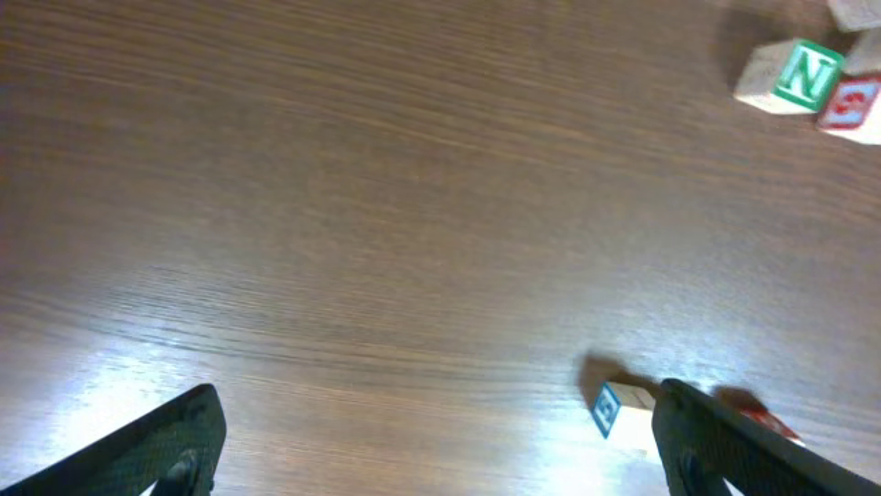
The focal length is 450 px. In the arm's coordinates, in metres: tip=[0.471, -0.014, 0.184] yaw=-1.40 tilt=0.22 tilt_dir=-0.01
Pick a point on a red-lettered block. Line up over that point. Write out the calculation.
Red-lettered block: pixel (848, 121)
Going straight down, the gripper lands at: (430, 228)
Gap right in the image ≈ 0.238 m
Gap up in the image ≈ 0.069 m
Image right, in the arm's axes = (cos(yaw), sin(yaw)) = (cos(-1.40), sin(-1.40)) = (0.170, -0.985)
Image up, in the arm's axes = (-sin(yaw), cos(yaw)) = (0.985, 0.170)
Move = gap right × image right + gap up × image up = 0.238 × (0.170, -0.985) + 0.069 × (0.985, 0.170) = (0.108, -0.223) m
Target = tip + move = (0.471, -0.014) + (0.108, -0.223) = (0.579, -0.237) m
Length of the move = √(0.108² + (-0.223)²) = 0.248 m
Lined up before the move (within 0.02 m)? 0.248 ≥ 0.02, so no
